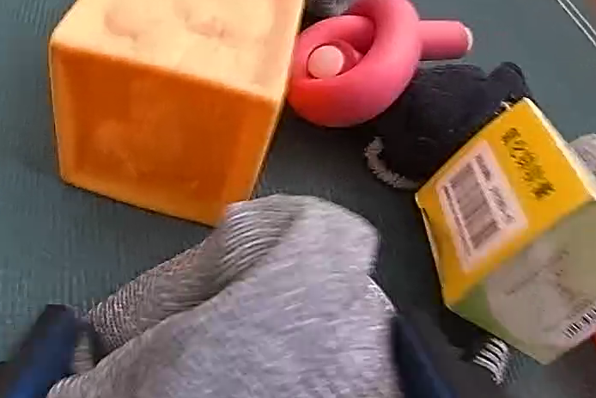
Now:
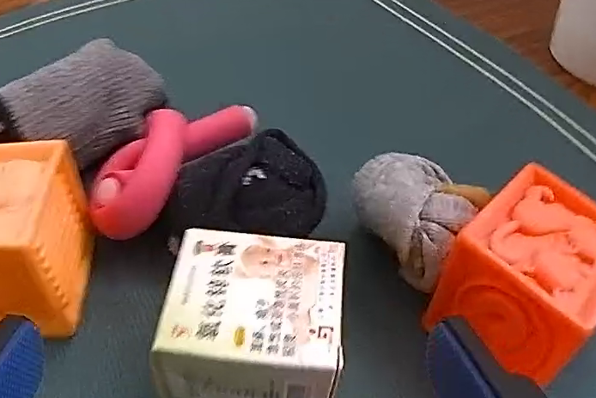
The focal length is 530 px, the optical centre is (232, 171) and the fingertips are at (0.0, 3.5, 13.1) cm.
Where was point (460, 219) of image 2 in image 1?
out of view
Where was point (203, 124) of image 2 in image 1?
[430, 27]
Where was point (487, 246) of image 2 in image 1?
out of view
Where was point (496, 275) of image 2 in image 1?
out of view
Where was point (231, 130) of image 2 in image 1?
[453, 45]
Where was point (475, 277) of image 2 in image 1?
out of view
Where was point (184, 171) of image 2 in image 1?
[418, 71]
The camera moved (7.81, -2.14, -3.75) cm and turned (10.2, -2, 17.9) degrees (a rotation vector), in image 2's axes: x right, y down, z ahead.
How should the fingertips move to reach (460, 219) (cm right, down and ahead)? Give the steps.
Same point in image 1: out of view, so can't triangulate
Depth by eye ≈ 16.4 cm
Right of the camera ≈ 7.6 cm
Down from the camera ≈ 1.6 cm
From the fingertips = (right, down, depth) - fingertips = (7.6, 1.6, 16.4) - (0.0, 3.5, 13.1) = (7.6, -1.9, 3.3) cm
Between the fingers? no
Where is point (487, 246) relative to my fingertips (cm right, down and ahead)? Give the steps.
Same point in image 1: out of view, so can't triangulate
Depth by eye ≈ 14.4 cm
Right of the camera ≈ 7.6 cm
Down from the camera ≈ 2.2 cm
From the fingertips = (right, down, depth) - fingertips = (7.6, 2.2, 14.4) - (0.0, 3.5, 13.1) = (7.6, -1.3, 1.3) cm
Between the fingers? no
